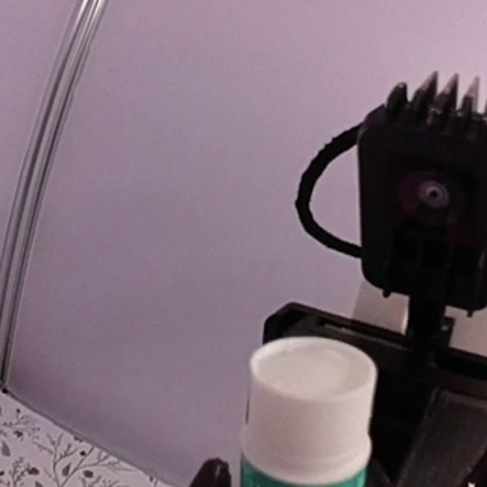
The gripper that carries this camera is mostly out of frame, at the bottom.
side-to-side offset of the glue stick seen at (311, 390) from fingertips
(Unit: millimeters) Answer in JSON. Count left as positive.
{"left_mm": -3}

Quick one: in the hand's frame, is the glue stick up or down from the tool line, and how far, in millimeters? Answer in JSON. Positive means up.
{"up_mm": 38}

